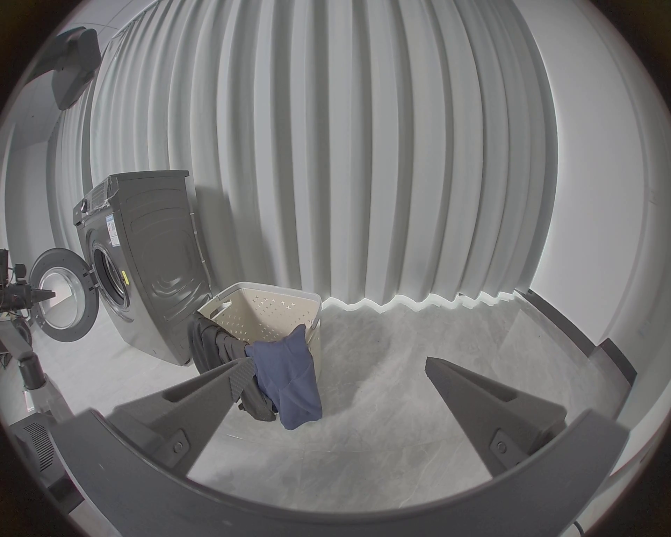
What's the camera's distance to the point at x=458, y=389? (in centimeters) Use a full sentence.
Seen from the camera, the point at x=458, y=389 lies at a depth of 6.8 cm.

What's the camera's distance to the point at x=397, y=132? (in centimeters) Use a full sentence.
Seen from the camera, the point at x=397, y=132 lies at a depth of 69.0 cm.

What's the camera's distance to the point at x=456, y=302? (in centimeters) Use a full sentence.
Seen from the camera, the point at x=456, y=302 lies at a depth of 110.0 cm.

